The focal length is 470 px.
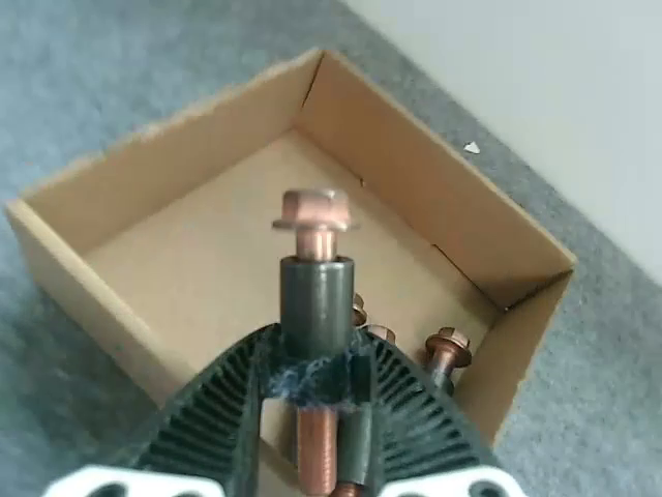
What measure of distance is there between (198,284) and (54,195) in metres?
0.063

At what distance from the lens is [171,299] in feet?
0.603

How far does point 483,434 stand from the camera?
15.6 cm

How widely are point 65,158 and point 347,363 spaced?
0.168 m

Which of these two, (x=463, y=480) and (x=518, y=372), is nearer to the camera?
(x=463, y=480)

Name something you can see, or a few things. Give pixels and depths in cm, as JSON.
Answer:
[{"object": "copper bolt", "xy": [316, 222], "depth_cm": 10.0}, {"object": "open cardboard box", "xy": [198, 260], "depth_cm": 19.6}]

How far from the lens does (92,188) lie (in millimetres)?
157

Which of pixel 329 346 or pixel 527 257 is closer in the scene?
pixel 329 346

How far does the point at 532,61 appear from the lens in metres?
0.292

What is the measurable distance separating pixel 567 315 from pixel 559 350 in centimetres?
2.5

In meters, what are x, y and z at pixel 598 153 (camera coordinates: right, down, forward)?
(0.161, -0.060, 0.295)

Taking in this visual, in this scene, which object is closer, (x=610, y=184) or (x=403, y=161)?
(x=403, y=161)

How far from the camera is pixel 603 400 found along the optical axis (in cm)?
24.2

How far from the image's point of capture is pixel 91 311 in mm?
144

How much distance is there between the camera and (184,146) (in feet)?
0.605

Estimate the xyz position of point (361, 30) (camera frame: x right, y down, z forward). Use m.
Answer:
(0.013, -0.158, 0.339)

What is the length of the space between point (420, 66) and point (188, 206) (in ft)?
0.697

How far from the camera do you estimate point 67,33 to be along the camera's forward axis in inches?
9.60
